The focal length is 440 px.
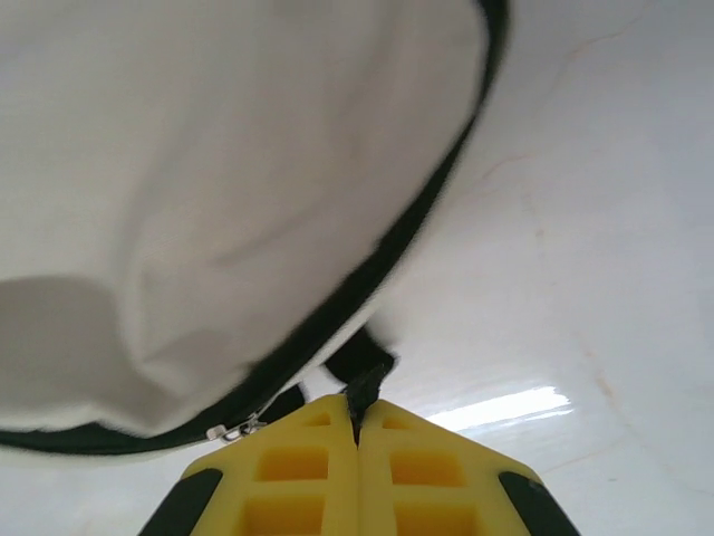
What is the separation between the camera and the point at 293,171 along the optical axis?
19.7 cm

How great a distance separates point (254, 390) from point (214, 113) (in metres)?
0.12

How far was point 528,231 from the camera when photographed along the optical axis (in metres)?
0.19

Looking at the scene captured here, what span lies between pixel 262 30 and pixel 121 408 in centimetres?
17.9

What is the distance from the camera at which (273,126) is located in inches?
7.67

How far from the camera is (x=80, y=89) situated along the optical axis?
7.74 inches

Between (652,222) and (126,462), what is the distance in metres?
0.27

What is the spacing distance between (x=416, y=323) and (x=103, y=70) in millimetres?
181

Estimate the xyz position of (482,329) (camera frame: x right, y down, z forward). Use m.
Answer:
(0.057, 0.028, 0.196)

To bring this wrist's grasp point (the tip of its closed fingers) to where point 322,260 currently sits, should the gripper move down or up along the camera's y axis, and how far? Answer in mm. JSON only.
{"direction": "up", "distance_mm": 37}

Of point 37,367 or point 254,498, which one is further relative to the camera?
point 37,367

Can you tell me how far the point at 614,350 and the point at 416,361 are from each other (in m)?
0.09

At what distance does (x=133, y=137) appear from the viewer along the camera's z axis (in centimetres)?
19.7

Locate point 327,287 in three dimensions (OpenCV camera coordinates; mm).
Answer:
(-12, 9, 198)

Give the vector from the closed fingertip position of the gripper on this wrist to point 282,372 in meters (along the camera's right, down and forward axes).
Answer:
(-0.033, 0.012, 0.099)

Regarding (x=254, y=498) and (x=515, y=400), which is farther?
(x=515, y=400)

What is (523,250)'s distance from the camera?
192 mm

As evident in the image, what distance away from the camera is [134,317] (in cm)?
19.8

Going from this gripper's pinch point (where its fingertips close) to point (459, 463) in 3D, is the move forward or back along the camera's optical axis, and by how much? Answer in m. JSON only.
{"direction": "back", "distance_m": 0.027}

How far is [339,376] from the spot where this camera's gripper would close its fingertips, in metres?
0.10

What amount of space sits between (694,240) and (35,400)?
0.981 feet

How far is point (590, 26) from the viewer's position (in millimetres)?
184

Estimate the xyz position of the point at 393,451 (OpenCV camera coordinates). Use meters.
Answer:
(0.006, 0.029, 0.070)

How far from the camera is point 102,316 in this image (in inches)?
7.92

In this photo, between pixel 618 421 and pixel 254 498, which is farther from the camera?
pixel 618 421
